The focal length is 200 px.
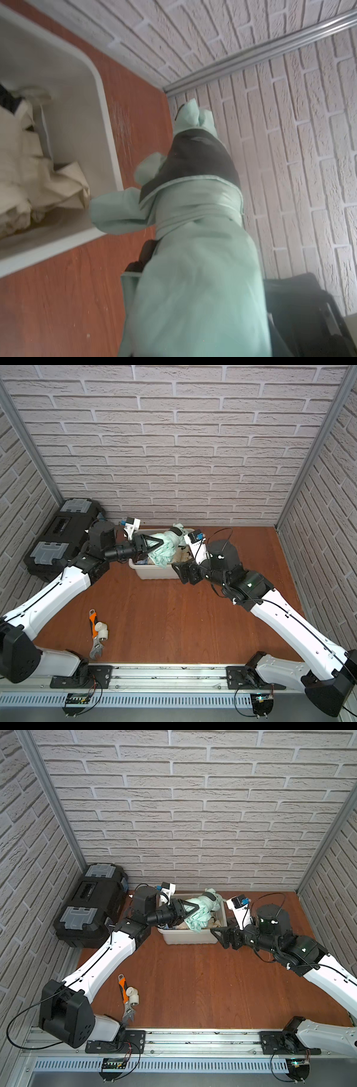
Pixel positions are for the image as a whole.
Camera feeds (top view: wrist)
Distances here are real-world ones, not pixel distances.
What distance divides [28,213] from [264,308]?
262mm

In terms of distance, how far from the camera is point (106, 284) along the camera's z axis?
1.354ft

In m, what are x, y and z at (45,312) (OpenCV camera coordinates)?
(-0.192, 0.184, 0.323)

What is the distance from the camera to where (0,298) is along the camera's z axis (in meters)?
0.29

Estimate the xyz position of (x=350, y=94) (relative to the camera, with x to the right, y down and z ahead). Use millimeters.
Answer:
(503, -231, 519)

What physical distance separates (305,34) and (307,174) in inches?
15.67

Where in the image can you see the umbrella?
(198, 277)

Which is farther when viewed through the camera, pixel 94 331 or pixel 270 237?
pixel 270 237

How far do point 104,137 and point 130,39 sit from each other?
39.9 cm

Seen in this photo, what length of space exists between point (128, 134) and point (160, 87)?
0.35 m

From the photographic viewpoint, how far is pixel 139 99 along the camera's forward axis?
621 mm

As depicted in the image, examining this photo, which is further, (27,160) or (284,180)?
(284,180)

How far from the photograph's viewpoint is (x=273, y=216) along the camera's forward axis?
25.43 inches

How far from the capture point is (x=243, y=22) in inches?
21.35

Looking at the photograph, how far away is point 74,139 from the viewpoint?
1.020 ft

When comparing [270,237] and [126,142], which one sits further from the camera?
[270,237]

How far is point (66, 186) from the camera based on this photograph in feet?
0.94

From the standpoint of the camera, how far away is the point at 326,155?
55.6 centimetres
